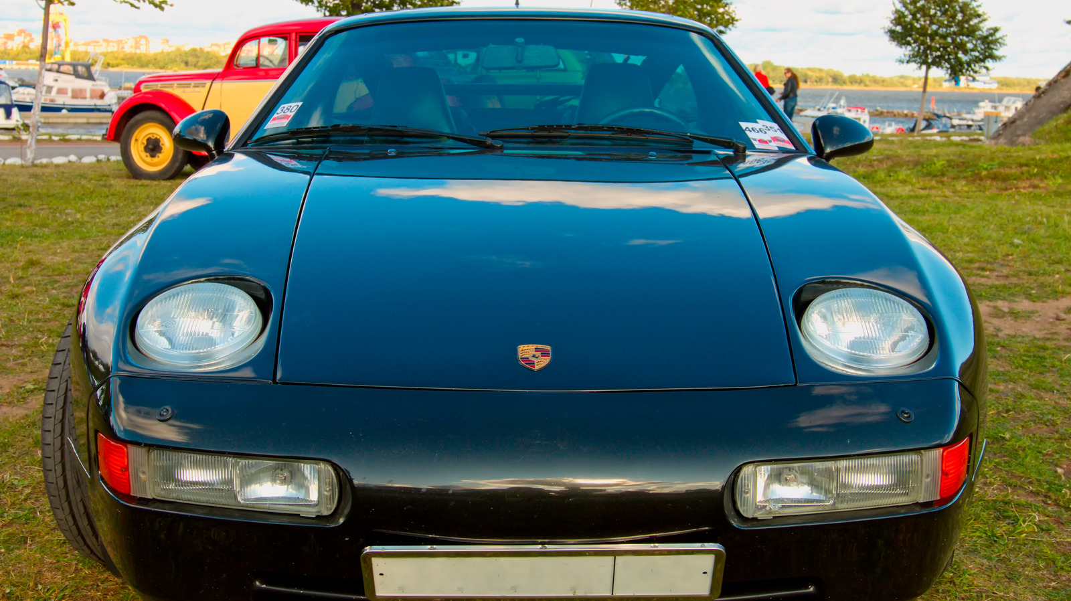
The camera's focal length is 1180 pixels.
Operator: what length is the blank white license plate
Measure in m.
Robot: Approximately 0.54 meters.
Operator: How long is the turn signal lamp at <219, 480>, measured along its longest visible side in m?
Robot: Estimated 0.37 meters.
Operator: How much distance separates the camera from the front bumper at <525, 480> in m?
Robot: 1.79 meters, roughly.
